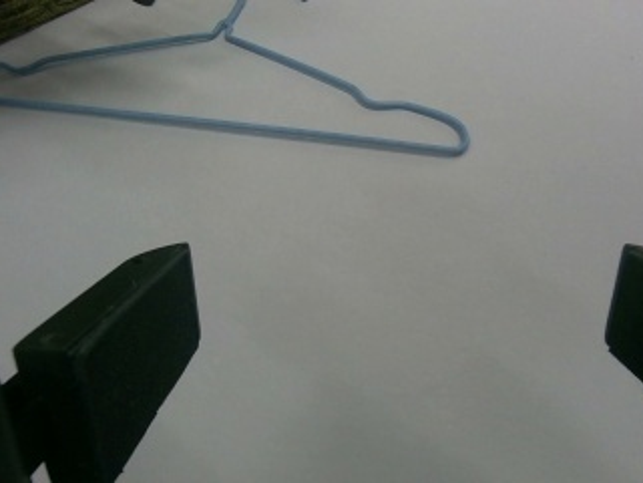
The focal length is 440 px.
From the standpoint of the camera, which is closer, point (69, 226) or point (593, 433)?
point (593, 433)

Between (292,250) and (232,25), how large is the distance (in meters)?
0.229

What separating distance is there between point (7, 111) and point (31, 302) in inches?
6.65

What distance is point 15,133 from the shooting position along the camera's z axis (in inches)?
12.13

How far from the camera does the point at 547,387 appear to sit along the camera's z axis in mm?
177

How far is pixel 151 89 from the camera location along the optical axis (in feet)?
1.058

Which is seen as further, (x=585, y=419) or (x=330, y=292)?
(x=330, y=292)

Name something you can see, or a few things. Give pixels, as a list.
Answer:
- hanger [236,125]

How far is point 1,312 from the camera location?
0.753 ft

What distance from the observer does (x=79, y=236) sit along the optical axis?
25.2 cm

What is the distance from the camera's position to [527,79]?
288 mm

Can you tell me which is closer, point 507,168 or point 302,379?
point 302,379

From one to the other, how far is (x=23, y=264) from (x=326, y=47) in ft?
0.798

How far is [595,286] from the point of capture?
0.654 ft

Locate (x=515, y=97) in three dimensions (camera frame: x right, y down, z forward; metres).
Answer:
(0.129, -0.096, 0.279)

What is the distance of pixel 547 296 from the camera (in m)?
0.200

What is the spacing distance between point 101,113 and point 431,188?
0.230 metres

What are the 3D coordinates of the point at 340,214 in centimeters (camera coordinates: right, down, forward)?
(1.1, -1.5, 24.1)
